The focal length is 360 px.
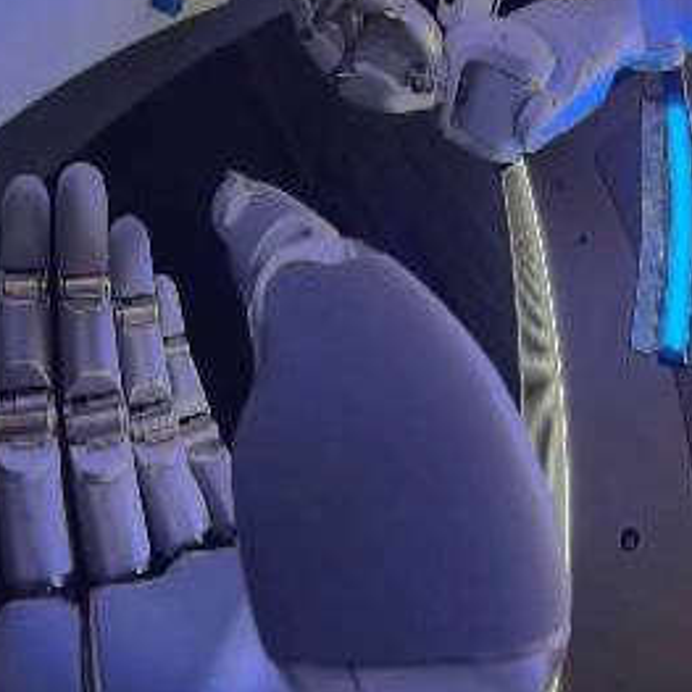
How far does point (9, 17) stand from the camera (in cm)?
9.0

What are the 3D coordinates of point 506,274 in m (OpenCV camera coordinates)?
(0.923, -0.314, 1.946)

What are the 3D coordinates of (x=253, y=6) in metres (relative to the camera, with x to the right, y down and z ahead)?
(-0.122, -0.422, 0.441)

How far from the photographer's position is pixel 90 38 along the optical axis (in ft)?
0.54

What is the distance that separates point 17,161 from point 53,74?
68 millimetres

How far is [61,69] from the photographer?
0.16m

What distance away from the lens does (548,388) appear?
1580 millimetres

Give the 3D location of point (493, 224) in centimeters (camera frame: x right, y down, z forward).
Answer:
(87.9, -55.4, 199.1)

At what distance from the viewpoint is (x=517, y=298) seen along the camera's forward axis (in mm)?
1952

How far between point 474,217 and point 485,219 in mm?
134

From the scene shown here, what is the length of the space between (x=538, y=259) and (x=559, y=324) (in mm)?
396

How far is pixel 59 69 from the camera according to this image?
15.6 centimetres

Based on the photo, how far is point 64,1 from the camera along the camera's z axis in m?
0.12

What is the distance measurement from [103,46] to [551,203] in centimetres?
241.9

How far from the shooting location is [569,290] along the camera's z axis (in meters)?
1.71

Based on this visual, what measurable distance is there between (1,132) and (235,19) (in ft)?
1.28

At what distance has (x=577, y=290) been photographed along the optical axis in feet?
5.48
